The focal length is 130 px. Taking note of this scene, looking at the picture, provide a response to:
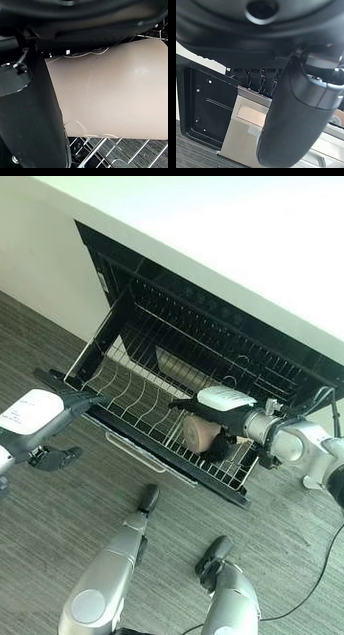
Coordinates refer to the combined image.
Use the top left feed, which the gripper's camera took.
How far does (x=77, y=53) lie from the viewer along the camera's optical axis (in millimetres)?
94

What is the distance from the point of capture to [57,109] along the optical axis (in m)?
0.07

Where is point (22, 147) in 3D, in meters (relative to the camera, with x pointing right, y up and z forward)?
(-0.032, -0.033, 0.064)

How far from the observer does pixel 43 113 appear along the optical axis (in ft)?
0.20

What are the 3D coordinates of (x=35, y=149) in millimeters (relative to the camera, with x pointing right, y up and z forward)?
(-26, -35, 67)

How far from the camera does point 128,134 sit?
0.10 meters

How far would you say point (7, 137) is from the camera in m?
0.06

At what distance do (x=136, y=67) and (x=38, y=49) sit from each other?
0.197 feet

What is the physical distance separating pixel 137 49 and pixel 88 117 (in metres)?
0.06

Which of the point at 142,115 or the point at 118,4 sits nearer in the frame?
the point at 118,4

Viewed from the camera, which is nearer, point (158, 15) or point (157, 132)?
point (158, 15)

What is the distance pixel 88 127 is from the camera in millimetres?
96

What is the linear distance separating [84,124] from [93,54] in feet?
0.17

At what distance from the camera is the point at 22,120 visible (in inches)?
2.22

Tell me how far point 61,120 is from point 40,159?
0.02m

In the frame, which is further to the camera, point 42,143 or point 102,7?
point 42,143

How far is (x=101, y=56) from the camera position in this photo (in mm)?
92
